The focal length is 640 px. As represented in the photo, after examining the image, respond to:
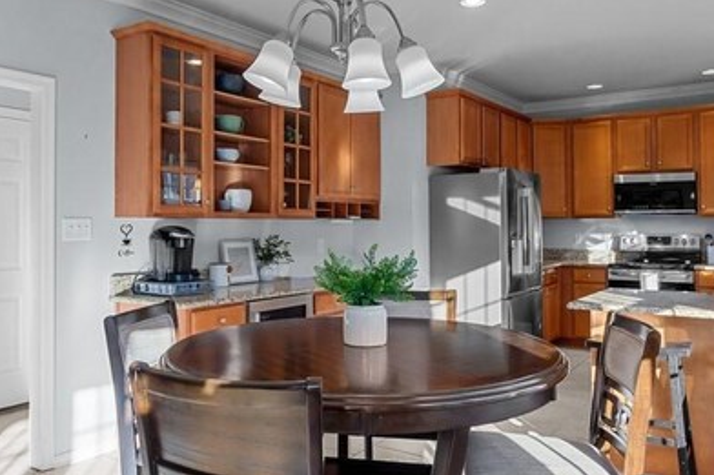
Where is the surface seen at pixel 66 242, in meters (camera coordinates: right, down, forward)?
(-1.51, 0.03, 3.32)

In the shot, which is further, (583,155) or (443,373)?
(583,155)

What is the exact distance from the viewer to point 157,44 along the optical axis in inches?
136

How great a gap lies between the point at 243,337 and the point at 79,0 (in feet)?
7.52

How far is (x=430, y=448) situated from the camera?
137 inches

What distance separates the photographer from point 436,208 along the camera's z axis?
5.67m

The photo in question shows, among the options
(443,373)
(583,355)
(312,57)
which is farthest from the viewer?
(583,355)

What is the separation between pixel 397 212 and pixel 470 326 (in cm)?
329

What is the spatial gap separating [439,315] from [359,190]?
187cm

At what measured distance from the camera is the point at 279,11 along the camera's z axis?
3.98 metres

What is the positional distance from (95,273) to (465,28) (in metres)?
2.84

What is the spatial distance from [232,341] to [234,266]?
215 cm

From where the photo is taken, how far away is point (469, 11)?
4.03 m

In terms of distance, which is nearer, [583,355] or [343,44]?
[343,44]

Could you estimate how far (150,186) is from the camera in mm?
3437

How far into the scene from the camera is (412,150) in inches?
222

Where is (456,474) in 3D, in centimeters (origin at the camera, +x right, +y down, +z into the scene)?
(25, 60, 164)

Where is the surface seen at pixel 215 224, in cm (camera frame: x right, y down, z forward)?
(-93, -8, 421)

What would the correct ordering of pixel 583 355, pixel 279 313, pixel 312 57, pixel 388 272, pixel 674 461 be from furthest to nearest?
pixel 583 355 → pixel 312 57 → pixel 279 313 → pixel 674 461 → pixel 388 272

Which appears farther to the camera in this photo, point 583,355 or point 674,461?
point 583,355

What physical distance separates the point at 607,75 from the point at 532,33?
1621 millimetres

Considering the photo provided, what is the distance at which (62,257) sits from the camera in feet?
10.8

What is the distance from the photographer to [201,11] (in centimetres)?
393
